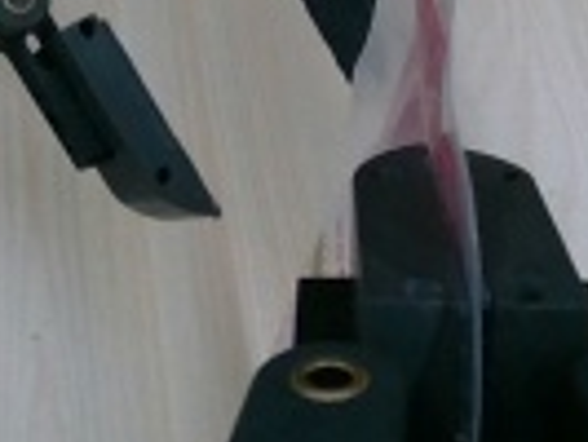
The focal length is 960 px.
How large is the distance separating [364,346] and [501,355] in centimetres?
1.2

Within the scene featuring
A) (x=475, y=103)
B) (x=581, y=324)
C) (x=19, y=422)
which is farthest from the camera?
(x=475, y=103)

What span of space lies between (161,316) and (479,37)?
16.2cm

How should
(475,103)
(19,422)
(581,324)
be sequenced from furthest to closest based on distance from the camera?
(475,103)
(19,422)
(581,324)

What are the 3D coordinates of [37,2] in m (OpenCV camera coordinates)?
(-0.042, -0.037, 0.161)

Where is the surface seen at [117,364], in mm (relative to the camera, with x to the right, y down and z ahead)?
(-57, 47, 323)

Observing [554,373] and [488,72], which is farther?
[488,72]

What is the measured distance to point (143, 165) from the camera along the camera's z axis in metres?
0.169

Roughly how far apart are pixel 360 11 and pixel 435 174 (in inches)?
4.07

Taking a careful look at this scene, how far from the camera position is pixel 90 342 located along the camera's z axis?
1.069 feet

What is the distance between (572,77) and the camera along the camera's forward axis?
364mm

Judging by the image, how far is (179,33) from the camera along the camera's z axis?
1.214 ft

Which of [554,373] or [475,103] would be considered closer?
[554,373]

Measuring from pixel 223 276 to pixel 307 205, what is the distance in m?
0.039

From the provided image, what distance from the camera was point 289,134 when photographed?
1.163 feet

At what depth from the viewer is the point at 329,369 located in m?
0.072

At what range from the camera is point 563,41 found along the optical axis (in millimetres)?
370

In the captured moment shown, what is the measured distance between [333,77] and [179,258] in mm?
91

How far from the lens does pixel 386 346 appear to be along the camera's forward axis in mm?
80

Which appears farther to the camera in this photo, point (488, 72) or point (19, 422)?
point (488, 72)

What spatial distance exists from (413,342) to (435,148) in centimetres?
2.6

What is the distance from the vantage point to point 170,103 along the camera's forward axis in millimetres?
359

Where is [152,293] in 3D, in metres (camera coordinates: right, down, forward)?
(-0.047, 0.024, 0.332)
